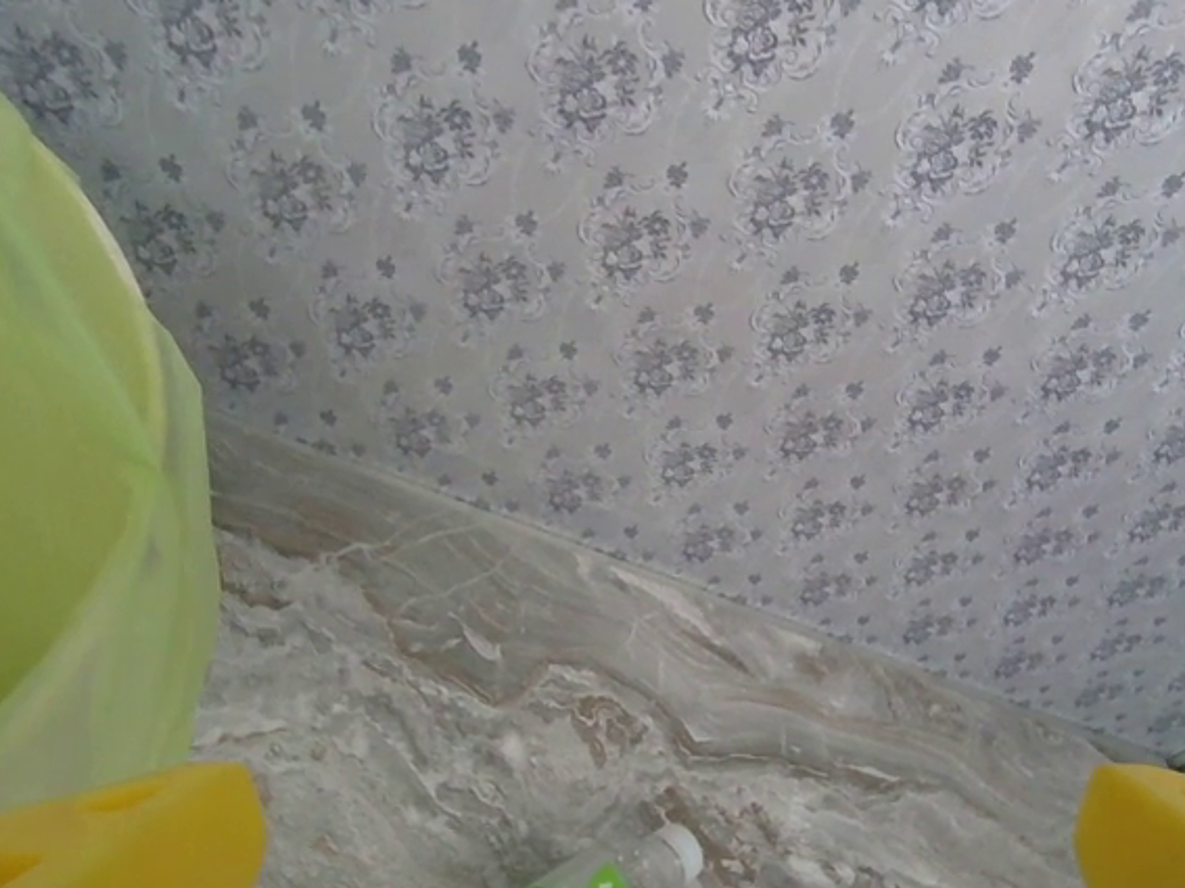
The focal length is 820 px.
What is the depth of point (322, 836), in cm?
40.5
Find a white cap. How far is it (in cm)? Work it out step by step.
Pixel: (676, 836)
Opposite edges: (666, 826), (700, 871)
Size in the image = √((700 - 666)² + (871 - 826)²) = 56 px
Physical size ≈ 3.0 cm
Distance from the camera = focal length × physical size / size in the image = 820 × 3.0 / 56 = 43.9 cm
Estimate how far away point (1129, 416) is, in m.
0.552
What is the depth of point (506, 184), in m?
0.435
